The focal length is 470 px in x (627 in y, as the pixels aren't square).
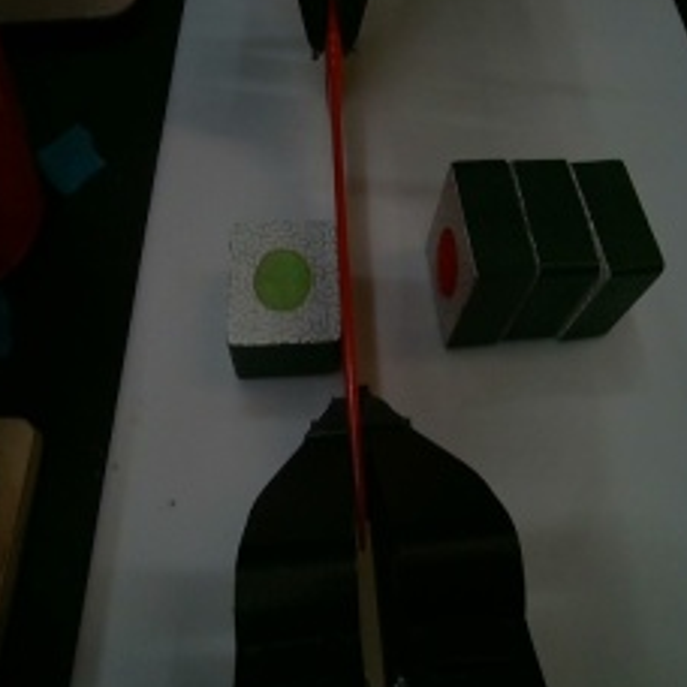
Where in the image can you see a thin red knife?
[341, 227]

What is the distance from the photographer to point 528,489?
0.155 metres

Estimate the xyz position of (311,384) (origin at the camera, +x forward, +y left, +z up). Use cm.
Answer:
(16.2, 1.1, -1.1)

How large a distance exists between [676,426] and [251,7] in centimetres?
23.2

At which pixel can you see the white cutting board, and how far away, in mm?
(589, 498), 155 mm

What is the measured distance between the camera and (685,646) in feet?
0.462

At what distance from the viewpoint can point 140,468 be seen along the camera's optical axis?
0.150 metres

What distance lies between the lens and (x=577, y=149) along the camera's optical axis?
0.210m

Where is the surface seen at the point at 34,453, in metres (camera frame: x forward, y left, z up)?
(0.152, 0.102, -0.027)

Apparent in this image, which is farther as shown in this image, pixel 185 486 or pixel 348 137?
pixel 348 137

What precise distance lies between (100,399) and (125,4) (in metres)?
0.151

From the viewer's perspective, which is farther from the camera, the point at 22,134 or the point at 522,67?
the point at 522,67

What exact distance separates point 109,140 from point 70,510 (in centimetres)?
12.0

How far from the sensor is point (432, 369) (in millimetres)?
168

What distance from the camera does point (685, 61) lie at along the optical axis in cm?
23.4

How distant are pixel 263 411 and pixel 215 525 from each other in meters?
0.031

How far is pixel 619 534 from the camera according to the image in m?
0.151

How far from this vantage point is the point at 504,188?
0.150 meters
